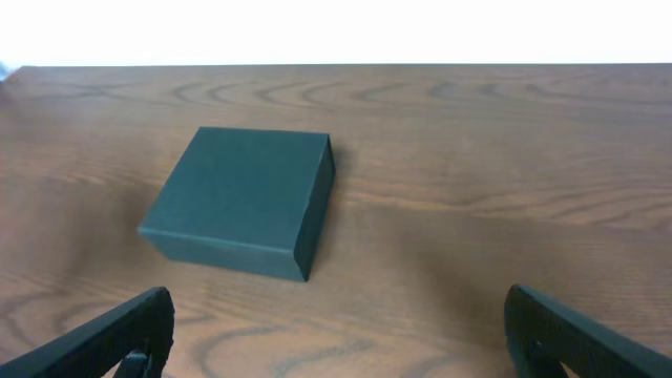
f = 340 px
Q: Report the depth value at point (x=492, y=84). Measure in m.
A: 0.601
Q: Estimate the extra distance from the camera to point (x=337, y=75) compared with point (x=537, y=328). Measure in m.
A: 0.600
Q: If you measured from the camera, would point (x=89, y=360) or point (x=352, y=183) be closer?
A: point (x=89, y=360)
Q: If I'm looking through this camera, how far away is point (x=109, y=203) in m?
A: 0.549
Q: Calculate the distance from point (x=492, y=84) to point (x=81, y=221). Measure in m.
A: 0.725
